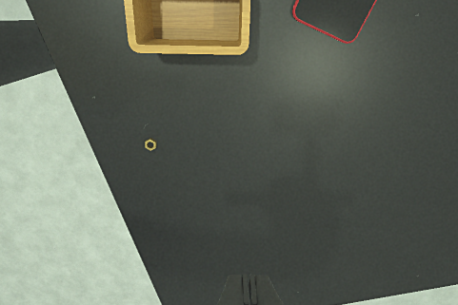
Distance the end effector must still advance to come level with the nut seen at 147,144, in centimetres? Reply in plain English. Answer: 28.5 centimeters forward.
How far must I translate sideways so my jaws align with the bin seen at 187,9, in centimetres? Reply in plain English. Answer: About 5.1 centimeters to the left, I think.
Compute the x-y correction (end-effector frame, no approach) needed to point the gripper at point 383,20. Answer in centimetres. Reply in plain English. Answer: 15.6 centimeters to the right and 9.6 centimeters up should do it.
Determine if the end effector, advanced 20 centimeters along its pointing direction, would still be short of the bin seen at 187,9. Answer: Yes
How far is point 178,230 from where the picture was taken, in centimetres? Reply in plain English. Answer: Estimated at 48.0 centimeters.
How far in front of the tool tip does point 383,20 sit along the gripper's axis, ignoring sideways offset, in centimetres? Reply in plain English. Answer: Something like 29.0 centimeters.
